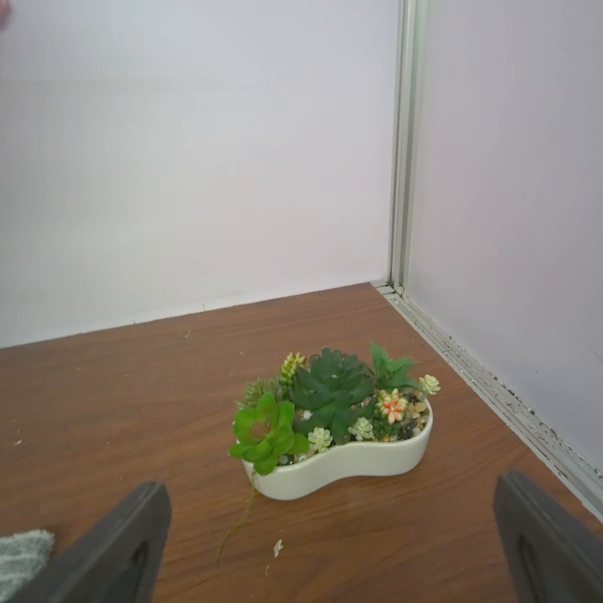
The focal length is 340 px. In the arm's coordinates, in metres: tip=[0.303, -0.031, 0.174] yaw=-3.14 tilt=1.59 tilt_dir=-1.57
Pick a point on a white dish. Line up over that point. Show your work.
White dish: at (344, 466)
Spot straight below the gripper: below the picture
Error right in the picture ≈ 0.008 m
Error up in the picture ≈ 0.121 m
Picture right, in the arm's axes = (cos(yaw), sin(yaw)) = (cos(-3.14), sin(-3.14)) = (-1.000, -0.002)
Picture up, in the arm's axes = (-sin(yaw), cos(yaw)) = (0.002, -1.000)
Move = error right × picture right + error up × picture up = 0.008 × (-1.000, -0.002) + 0.121 × (0.002, -1.000) = (-0.008, -0.121) m
New position = tip + move = (0.303, -0.031) + (-0.008, -0.121) = (0.295, -0.152) m
Distance to move = √((-0.008)² + (-0.121)²) = 0.121 m
Lined up before moving (within 0.02 m)? 0.121 ≥ 0.02, so no
